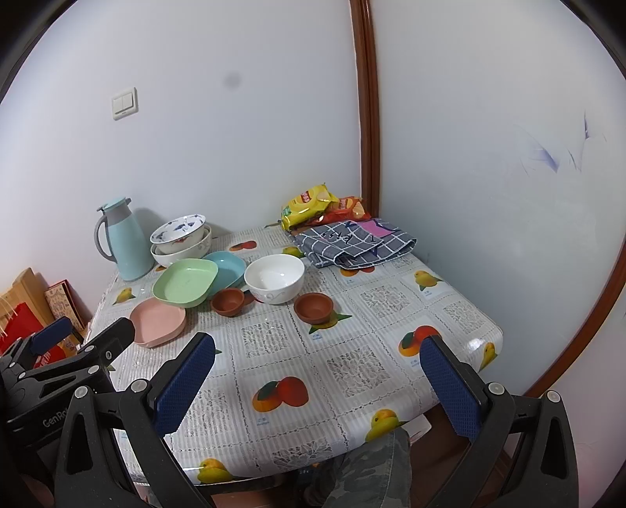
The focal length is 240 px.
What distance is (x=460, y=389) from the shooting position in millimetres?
69

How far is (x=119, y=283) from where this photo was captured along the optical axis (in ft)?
1.816

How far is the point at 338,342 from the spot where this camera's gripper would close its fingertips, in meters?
0.281

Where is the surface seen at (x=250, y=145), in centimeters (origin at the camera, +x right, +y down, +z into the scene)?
(-21.3, -38.4, 67.2)

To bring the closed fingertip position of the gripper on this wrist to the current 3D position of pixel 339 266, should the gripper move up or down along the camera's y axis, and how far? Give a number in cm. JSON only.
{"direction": "up", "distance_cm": 3.7}

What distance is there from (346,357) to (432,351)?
11.41 inches

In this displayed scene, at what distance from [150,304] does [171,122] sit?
530mm

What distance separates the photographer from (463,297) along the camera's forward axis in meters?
0.456

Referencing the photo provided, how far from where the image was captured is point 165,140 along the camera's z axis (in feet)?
1.805

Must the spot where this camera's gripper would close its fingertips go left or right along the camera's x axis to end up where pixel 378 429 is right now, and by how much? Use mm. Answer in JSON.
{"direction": "right", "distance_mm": 83}

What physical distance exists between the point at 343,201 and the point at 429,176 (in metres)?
0.283

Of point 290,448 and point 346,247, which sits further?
point 346,247

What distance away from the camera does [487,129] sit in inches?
14.41

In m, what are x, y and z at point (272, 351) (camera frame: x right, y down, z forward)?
(-0.075, 0.141, 0.378)

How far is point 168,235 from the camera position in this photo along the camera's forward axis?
25.29 inches

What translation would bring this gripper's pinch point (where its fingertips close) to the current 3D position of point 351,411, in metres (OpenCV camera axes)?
(0.045, 0.163, 0.158)

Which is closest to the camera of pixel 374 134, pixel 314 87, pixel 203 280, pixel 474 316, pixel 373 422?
pixel 373 422

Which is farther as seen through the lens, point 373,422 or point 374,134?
point 374,134

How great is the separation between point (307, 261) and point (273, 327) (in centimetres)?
22.2

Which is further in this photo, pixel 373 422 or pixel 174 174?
pixel 174 174

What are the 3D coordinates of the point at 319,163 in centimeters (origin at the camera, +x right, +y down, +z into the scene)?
(0.6, -36.2, 79.2)

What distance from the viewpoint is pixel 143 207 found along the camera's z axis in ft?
2.006

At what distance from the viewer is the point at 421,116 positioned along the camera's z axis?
540 millimetres

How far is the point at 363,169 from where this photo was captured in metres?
0.851

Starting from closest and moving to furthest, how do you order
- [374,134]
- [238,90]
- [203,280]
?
[203,280] → [238,90] → [374,134]

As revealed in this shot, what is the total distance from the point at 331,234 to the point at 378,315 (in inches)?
10.78

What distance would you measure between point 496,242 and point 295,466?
0.588 metres
